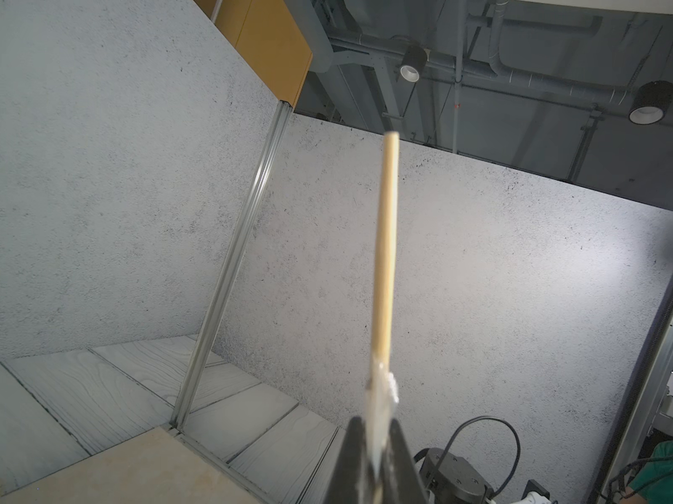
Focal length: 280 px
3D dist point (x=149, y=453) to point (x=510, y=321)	0.90 metres
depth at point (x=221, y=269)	0.84 metres
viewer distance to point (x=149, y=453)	0.71 metres
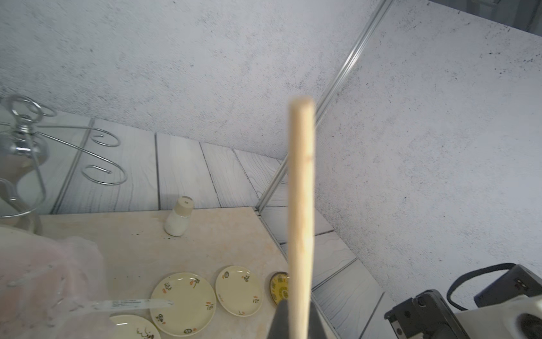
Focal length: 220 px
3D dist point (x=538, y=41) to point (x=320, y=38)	0.53 metres
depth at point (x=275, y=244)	0.89 metres
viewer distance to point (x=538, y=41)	0.48 metres
